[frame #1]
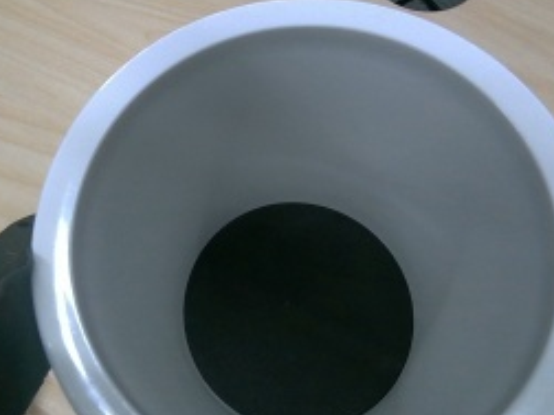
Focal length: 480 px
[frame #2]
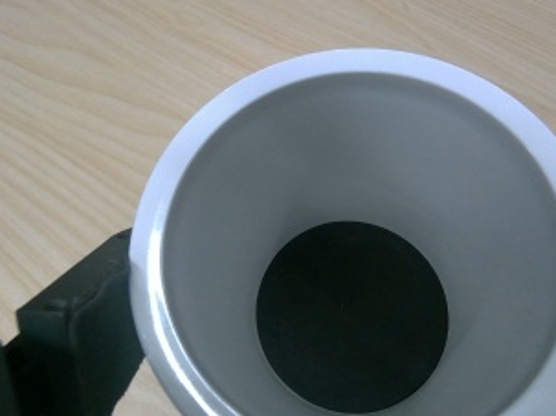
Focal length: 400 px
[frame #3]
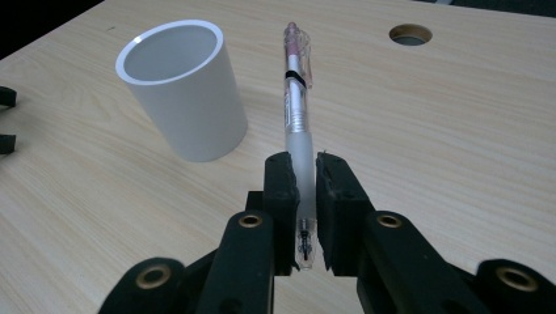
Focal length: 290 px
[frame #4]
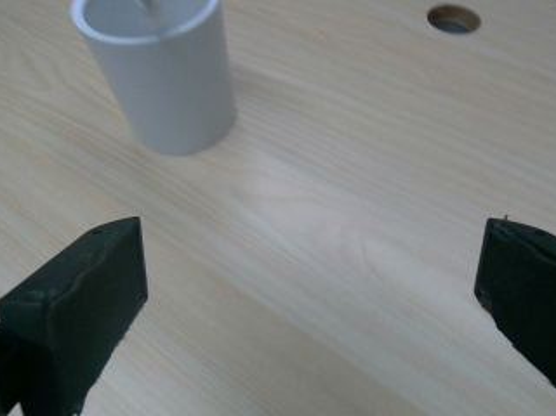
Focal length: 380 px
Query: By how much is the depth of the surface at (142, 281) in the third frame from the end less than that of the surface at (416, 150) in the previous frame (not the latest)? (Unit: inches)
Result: 6.9 in
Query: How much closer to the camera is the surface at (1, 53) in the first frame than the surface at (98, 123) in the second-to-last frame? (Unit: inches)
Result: 4.7 in
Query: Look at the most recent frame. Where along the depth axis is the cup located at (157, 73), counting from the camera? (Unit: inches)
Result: 8.5 in
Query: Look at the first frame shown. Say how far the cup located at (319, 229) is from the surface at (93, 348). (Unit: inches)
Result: 3.1 in
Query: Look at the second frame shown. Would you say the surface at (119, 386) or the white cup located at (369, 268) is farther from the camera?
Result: The white cup located at (369, 268)
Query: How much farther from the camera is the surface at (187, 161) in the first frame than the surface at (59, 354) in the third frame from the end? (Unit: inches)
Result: 1.4 in
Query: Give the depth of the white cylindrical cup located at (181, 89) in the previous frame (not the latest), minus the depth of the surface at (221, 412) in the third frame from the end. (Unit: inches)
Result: 5.5 in
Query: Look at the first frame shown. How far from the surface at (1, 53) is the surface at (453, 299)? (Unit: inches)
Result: 8.3 in
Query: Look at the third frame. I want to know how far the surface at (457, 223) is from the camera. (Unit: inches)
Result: 8.1 in
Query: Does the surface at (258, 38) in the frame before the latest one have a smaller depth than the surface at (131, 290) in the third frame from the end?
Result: No
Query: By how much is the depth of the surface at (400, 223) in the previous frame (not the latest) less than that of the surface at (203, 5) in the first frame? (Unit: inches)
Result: 5.6 in
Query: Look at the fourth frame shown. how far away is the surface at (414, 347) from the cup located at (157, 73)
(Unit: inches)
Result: 8.3 in
